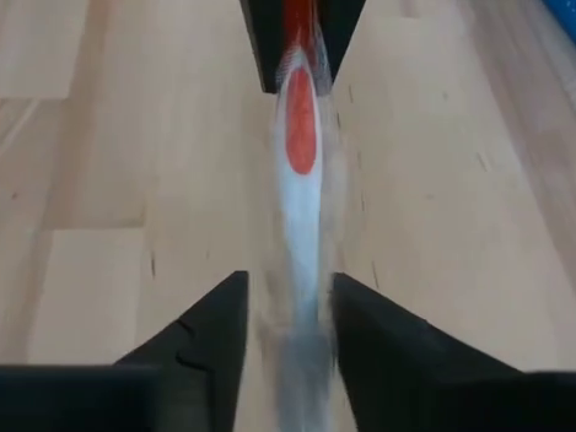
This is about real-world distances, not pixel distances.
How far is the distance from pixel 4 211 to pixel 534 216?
0.864 feet

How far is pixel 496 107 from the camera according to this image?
253 mm

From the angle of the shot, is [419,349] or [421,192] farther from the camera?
[421,192]

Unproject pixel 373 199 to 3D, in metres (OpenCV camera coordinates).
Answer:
(0.043, -0.008, 0.208)

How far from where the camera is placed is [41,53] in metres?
0.220

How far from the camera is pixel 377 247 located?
7.71 inches

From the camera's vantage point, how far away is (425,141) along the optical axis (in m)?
0.232

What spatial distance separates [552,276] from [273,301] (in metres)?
0.138

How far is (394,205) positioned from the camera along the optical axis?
0.209m

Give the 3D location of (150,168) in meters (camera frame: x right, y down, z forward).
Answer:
(-0.069, -0.024, 0.196)

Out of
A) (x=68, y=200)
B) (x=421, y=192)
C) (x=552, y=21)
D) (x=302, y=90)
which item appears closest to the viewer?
(x=302, y=90)

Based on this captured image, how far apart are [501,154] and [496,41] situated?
0.324 feet

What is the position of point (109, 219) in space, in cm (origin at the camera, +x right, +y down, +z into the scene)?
(-8.3, 0.1, 18.1)

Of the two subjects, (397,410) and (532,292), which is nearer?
(397,410)

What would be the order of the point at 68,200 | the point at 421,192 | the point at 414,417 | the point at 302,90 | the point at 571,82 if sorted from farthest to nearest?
the point at 571,82
the point at 421,192
the point at 68,200
the point at 302,90
the point at 414,417

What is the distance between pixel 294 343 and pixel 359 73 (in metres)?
0.168

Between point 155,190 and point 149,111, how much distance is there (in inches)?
2.00

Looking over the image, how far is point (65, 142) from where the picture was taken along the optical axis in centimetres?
19.6

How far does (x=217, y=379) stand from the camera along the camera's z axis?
0.066 metres

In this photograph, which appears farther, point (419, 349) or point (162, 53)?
point (162, 53)

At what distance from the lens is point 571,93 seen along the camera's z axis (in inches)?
10.57

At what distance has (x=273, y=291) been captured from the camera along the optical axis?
0.177 meters

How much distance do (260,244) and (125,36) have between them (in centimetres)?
15.8
